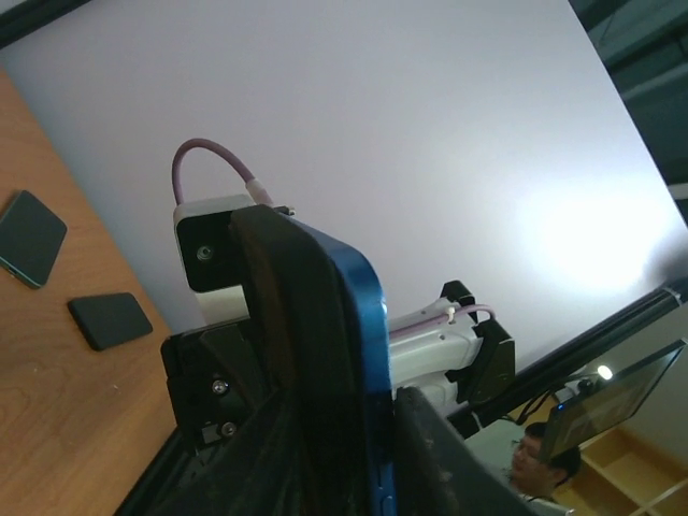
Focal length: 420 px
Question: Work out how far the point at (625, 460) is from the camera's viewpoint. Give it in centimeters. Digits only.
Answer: 372.4

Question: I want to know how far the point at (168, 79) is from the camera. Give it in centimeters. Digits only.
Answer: 74.0

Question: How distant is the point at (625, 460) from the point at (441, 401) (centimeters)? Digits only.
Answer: 440.9

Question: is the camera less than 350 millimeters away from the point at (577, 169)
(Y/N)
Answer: N.

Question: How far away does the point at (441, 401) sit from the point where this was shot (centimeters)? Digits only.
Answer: 44.6

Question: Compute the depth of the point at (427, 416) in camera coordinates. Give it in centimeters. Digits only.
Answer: 7.6

